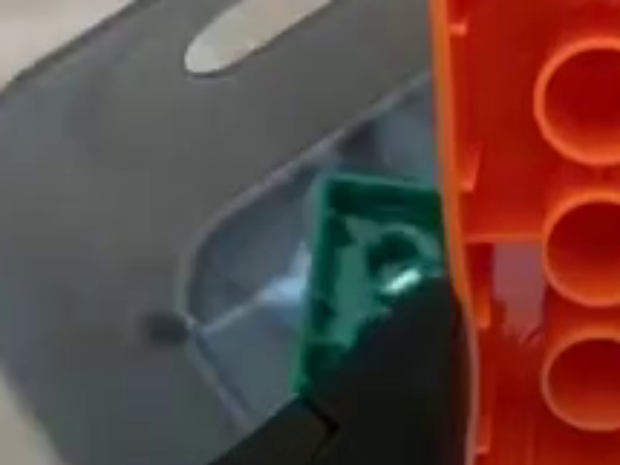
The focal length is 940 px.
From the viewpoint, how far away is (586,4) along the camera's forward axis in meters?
0.088

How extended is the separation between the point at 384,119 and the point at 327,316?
0.217 ft

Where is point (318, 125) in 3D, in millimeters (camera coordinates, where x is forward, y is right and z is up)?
(215, 3, 24)

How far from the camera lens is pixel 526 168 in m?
0.097

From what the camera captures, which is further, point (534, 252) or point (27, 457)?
point (27, 457)

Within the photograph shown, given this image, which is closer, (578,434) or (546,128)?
(546,128)

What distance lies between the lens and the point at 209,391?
20.7 cm

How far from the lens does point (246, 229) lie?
21.2 centimetres

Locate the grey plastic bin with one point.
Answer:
(122,137)

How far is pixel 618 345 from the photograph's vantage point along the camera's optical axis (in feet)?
0.338

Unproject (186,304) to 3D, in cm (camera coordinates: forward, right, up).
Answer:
(21.1, -2.5, -1.5)

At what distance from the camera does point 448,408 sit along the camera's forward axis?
8.3 centimetres

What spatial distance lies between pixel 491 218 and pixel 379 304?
2.51 inches

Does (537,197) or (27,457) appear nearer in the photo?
(537,197)

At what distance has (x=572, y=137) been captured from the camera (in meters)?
0.089

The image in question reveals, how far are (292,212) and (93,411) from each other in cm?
5.8

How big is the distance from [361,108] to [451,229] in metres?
0.122

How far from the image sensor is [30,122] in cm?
14.1
